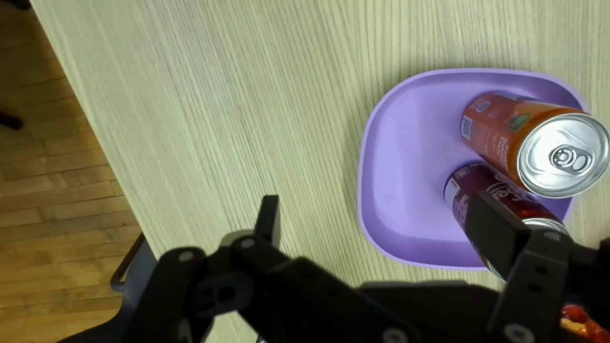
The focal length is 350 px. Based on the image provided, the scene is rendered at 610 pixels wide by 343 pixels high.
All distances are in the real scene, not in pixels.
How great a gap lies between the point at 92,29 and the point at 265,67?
160 mm

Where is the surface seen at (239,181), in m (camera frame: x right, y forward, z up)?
(-0.069, 0.353, -0.014)

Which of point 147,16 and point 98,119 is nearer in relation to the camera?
point 147,16

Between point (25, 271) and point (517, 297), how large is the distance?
1.814 m

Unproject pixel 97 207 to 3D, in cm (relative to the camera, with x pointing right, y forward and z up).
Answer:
(-76.1, 125.6, -14.6)

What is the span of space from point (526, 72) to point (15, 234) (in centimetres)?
170.8

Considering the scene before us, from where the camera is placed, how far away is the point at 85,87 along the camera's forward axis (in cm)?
33.3

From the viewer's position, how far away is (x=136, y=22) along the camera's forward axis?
30.9cm

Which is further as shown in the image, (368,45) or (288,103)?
(288,103)

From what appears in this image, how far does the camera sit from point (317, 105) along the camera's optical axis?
320 millimetres

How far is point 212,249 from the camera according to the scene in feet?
1.263

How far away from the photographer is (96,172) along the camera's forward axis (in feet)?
3.950

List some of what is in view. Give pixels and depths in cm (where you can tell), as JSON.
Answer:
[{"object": "orange can", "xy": [505, 129], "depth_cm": 22.8}, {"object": "dark red can", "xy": [475, 188]}]

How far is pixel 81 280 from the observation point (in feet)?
4.548

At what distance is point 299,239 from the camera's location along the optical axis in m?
0.371

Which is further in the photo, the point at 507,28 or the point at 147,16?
the point at 147,16

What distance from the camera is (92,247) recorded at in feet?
4.340

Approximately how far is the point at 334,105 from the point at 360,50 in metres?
0.052
